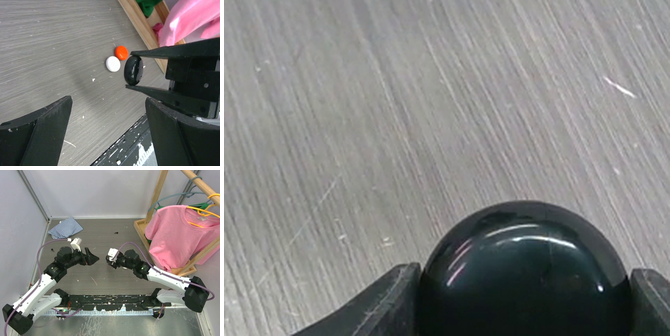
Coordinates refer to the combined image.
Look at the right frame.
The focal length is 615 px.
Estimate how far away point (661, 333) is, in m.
0.110
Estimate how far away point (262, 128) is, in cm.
32.0
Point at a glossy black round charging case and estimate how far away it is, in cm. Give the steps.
Location: (524, 314)
Endpoints: (418, 309), (631, 309)
Apparent span = 631 − 418 = 213 px
True span ≈ 4.7 cm
Distance = focal length × true span ÷ apparent span = 615 × 4.7 ÷ 213 = 13.6 cm
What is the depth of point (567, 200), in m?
0.363
